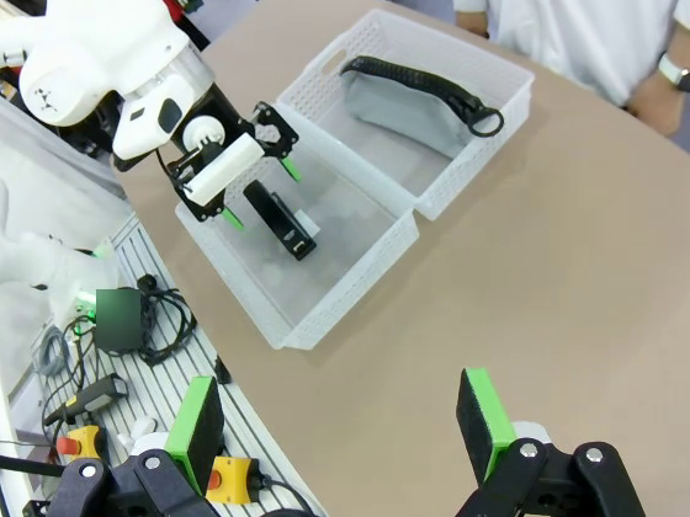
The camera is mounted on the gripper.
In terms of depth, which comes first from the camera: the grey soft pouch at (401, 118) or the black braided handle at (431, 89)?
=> the black braided handle
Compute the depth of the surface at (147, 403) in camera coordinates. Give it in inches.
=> 30.5 in
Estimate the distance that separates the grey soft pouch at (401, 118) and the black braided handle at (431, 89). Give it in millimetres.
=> 88 mm
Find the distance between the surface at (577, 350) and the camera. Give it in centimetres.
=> 40.8 cm
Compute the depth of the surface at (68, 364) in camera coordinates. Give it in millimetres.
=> 891 mm
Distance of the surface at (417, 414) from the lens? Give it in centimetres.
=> 45.1 cm
